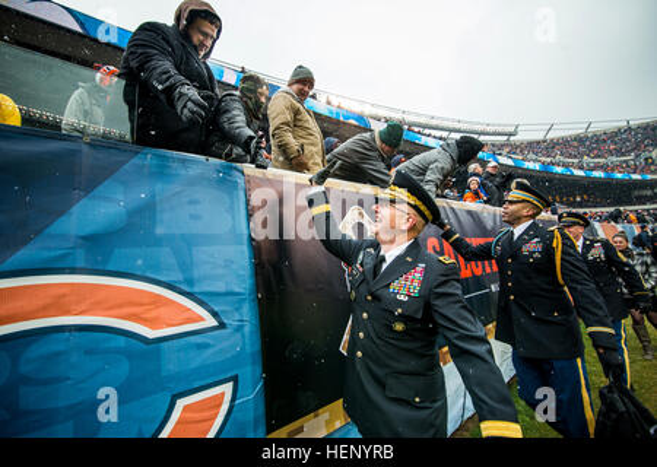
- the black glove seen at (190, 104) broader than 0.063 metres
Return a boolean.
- true
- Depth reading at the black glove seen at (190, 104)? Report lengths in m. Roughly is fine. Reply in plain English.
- It's 1.5 metres away.
